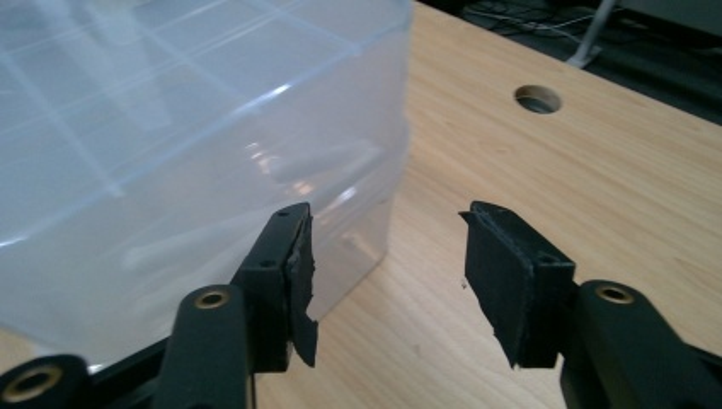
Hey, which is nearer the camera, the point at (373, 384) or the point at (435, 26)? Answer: the point at (373, 384)
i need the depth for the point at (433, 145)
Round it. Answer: around 35 centimetres
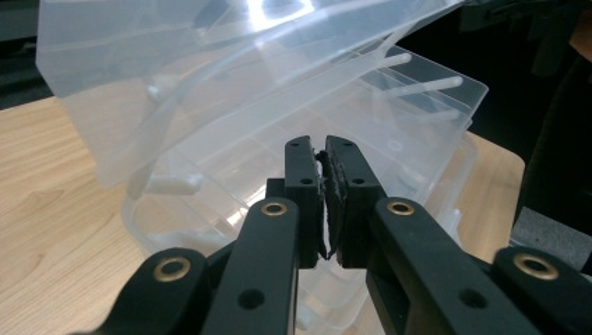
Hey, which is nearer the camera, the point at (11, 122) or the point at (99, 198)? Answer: the point at (99, 198)
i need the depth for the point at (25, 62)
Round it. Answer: around 162 centimetres
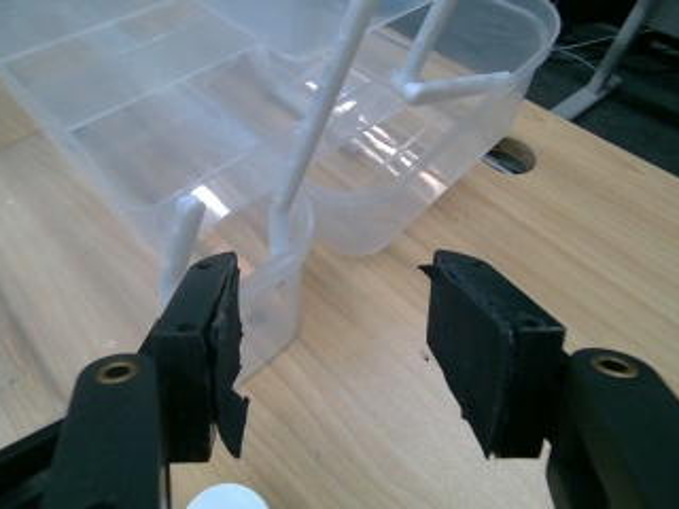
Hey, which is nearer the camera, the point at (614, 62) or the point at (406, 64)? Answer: the point at (406, 64)
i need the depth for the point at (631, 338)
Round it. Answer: around 32 centimetres
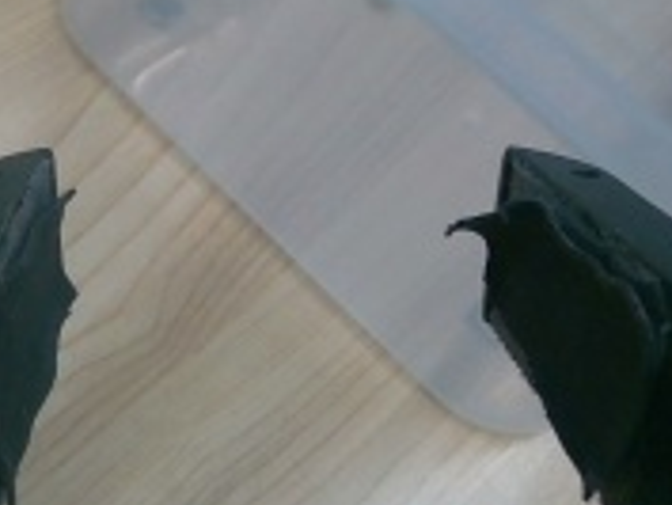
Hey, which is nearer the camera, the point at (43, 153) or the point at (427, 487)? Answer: the point at (43, 153)
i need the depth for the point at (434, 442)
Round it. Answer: around 20 centimetres
